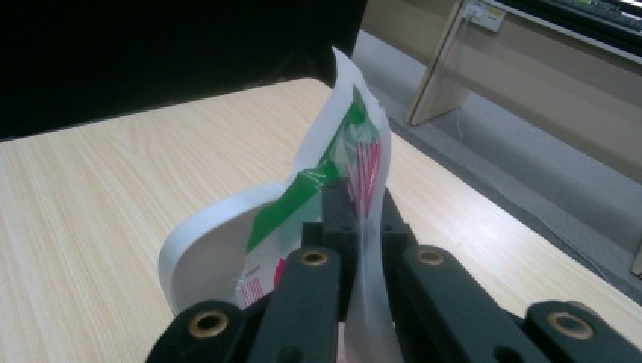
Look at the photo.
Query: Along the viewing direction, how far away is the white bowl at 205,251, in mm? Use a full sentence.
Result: The z-distance from the camera to the white bowl at 205,251 is 134 mm.
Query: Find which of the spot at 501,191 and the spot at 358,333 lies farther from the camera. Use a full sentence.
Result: Between the spot at 501,191 and the spot at 358,333, the greater distance from the camera belongs to the spot at 501,191.
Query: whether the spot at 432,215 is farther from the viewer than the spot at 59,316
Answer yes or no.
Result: Yes.
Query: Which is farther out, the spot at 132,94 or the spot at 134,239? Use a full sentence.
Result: Depth comparison of the spot at 132,94 and the spot at 134,239: the farther is the spot at 132,94.
